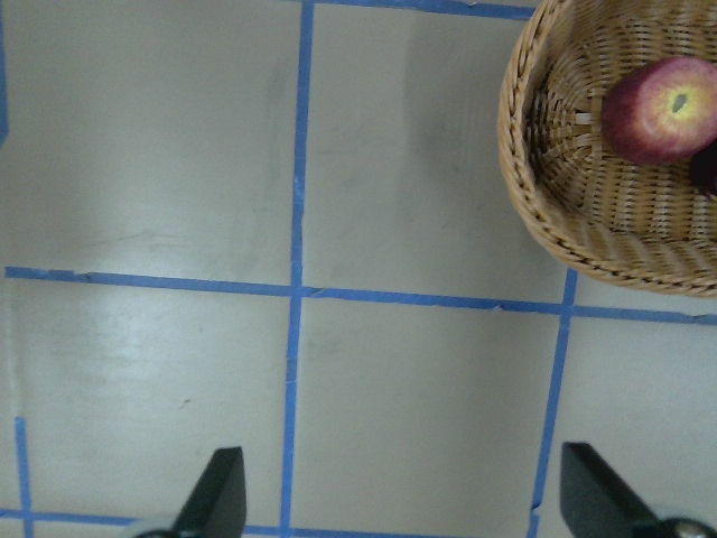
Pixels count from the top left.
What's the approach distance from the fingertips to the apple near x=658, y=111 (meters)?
0.203 meters.
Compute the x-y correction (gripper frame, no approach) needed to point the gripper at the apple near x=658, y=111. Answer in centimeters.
18.9 centimeters right, then 14.7 centimeters up.
